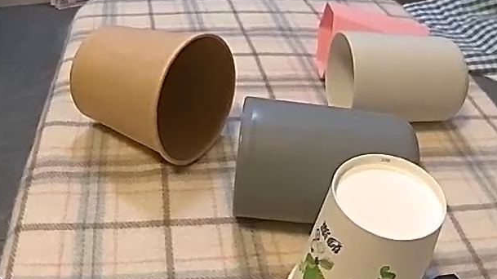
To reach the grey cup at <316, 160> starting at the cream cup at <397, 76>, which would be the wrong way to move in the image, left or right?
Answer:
right
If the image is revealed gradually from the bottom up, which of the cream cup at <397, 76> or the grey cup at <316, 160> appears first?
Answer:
the grey cup
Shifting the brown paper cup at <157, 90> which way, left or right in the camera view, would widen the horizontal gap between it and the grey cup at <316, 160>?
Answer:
left
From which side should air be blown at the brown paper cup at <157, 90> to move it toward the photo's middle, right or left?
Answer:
left
